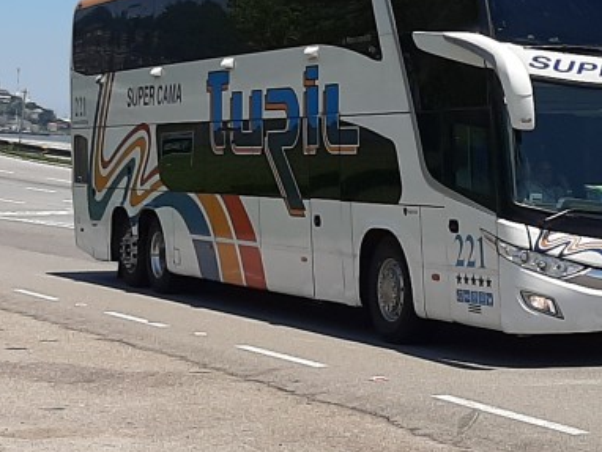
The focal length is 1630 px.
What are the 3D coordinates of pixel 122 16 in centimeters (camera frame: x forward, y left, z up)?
(2297, 252, 295)

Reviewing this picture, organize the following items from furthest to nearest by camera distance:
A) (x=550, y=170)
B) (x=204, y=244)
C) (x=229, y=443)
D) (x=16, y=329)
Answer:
(x=204, y=244), (x=16, y=329), (x=550, y=170), (x=229, y=443)

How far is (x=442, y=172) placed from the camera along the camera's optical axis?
15.0 metres

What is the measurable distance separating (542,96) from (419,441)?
4.65 metres

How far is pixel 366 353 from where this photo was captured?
15335mm

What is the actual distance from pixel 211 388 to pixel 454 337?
4604 millimetres

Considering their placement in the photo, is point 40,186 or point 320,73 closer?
point 320,73

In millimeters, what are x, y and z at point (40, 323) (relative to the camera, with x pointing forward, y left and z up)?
(17622, 2791, -1044)

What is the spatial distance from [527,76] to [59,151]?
62.1 metres

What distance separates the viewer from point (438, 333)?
16.4 meters

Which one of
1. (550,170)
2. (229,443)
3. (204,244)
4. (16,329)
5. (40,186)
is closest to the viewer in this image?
(229,443)

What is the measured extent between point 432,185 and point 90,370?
12.1 feet

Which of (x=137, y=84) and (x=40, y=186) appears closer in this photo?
(x=137, y=84)

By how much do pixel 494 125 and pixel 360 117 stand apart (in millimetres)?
2593

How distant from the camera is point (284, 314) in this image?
771 inches

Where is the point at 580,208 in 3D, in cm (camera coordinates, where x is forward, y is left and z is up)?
(1400, -241, 15)

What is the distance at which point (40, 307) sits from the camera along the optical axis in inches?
770

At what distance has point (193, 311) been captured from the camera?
19.8 meters

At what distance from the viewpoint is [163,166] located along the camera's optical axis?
21753 millimetres

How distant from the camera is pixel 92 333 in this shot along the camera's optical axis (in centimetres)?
1684

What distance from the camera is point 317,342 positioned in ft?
53.4

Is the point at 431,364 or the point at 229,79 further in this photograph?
the point at 229,79

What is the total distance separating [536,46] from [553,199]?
135 centimetres
